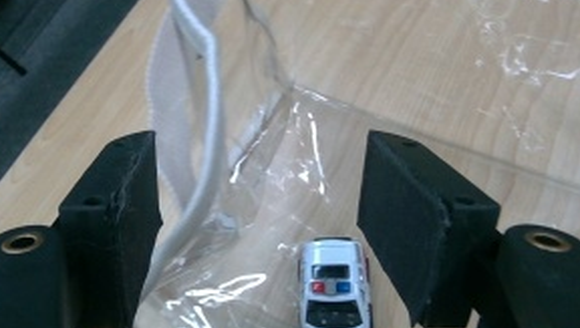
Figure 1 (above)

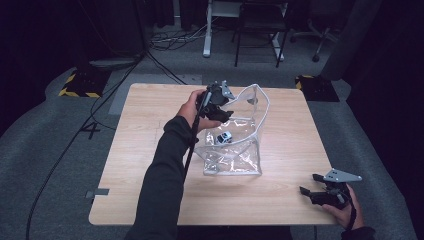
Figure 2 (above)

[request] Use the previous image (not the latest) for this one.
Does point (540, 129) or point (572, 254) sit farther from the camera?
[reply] point (540, 129)
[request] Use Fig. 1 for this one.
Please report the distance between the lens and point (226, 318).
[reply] approx. 28.1 centimetres
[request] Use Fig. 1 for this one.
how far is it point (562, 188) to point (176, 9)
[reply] approx. 25.7 centimetres
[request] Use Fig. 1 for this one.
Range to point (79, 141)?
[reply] approx. 36.8 centimetres
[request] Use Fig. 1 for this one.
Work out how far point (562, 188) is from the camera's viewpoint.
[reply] approx. 28.8 centimetres
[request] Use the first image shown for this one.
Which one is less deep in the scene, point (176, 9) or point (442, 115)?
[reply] point (176, 9)
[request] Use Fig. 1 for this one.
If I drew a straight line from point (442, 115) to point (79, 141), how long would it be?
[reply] approx. 29.5 centimetres
